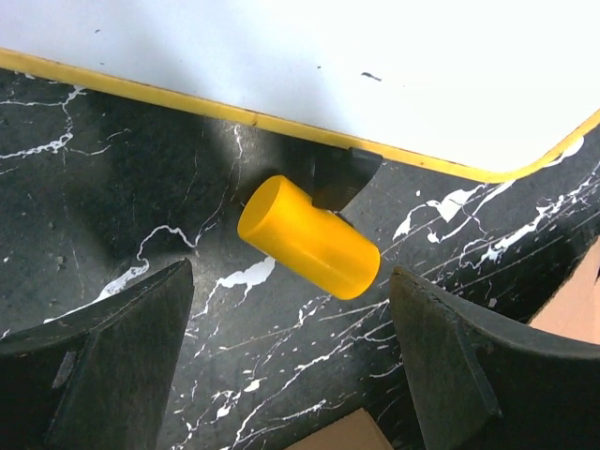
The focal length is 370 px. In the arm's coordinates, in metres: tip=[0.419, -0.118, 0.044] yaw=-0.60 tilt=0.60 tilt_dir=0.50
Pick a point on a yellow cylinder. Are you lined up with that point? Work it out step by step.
Yellow cylinder: at (309, 236)
Going straight down, the gripper lands at: (286, 270)
Error right in the image ≈ 0.008 m
Error up in the image ≈ 0.016 m
Image right, in the arm's axes = (cos(yaw), sin(yaw)) = (cos(-0.60), sin(-0.60)) = (0.825, -0.565)
Image up, in the arm's axes = (-sin(yaw), cos(yaw)) = (0.565, 0.825)
Move = error right · image right + error up · image up = 0.008 · (0.825, -0.565) + 0.016 · (0.565, 0.825) = (0.016, 0.009) m
Target = tip + move = (0.419, -0.118) + (0.016, 0.009) = (0.435, -0.109) m
Distance to move = √(0.016² + 0.009²) = 0.018 m
Lined up (within 0.02 m)? 0.018 < 0.02, so yes
